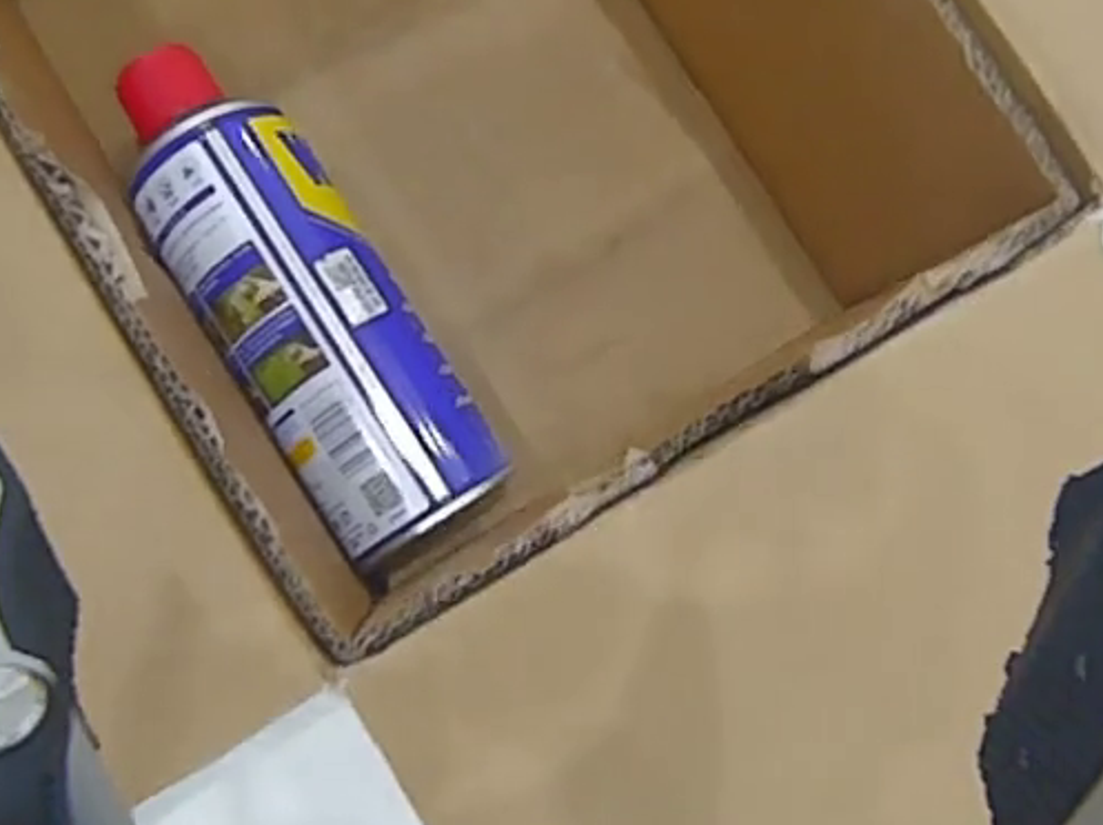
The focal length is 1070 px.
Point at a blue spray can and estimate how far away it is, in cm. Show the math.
Pixel: (376, 420)
Edges: (142, 56), (441, 525)
Apparent span = √((441 - 142)² + (525 - 56)²) = 556 px
True span ≈ 19.5 cm
Depth = focal length × true span / apparent span = 1070 × 19.5 / 556 = 37.5 cm
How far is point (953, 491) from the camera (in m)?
0.27
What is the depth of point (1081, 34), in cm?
27.5
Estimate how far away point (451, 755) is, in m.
0.25
